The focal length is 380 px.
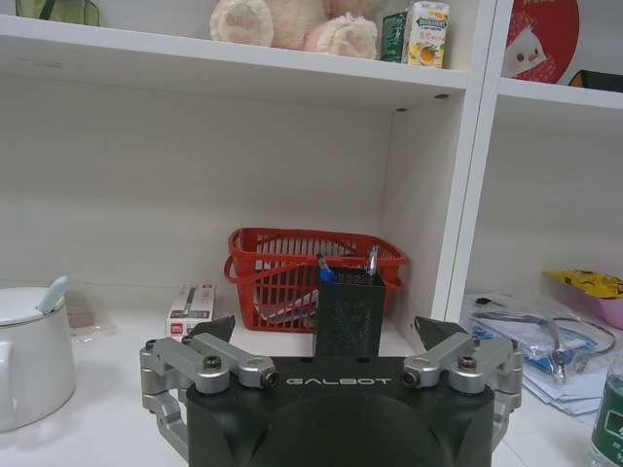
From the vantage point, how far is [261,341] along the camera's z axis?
49.6 cm

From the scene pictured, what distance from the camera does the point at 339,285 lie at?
1.342ft

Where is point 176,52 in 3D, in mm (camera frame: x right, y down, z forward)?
(-128, -181, 371)

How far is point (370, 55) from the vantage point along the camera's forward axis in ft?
1.444

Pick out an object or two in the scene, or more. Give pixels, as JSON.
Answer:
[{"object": "black mesh pen cup", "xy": [348, 312]}, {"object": "red basket", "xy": [314, 272]}]

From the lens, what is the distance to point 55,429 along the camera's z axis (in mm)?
315

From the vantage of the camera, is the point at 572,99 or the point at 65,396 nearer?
the point at 65,396

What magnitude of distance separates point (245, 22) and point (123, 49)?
0.127 meters

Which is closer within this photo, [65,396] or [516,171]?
[65,396]

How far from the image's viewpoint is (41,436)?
306 mm

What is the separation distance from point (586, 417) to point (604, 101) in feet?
1.153

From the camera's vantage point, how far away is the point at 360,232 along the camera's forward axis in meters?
0.684

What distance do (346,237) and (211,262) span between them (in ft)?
0.781

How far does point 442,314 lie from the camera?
46.7cm

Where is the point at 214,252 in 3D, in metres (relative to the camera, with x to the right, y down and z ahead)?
(-0.160, 0.028, 0.660)

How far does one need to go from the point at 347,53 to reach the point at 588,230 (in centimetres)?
62.0

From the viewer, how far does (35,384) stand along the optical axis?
1.029ft

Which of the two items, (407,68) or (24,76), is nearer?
(407,68)
